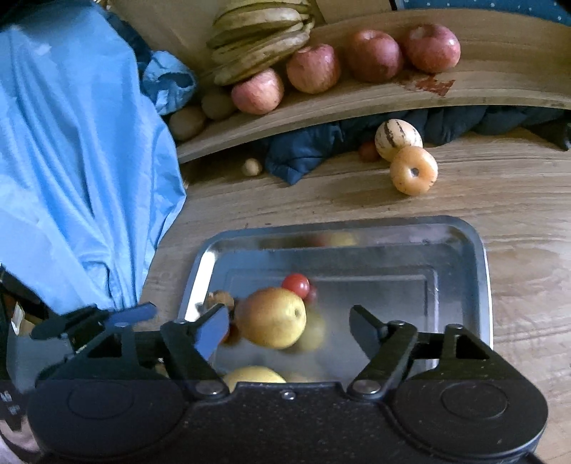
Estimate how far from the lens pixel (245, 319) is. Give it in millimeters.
211 mm
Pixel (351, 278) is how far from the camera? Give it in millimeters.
235 mm
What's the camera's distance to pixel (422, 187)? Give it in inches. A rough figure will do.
9 in
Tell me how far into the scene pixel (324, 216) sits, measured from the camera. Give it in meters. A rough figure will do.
0.28 m
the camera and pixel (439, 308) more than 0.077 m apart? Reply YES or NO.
YES
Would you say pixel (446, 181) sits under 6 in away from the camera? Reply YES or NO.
NO
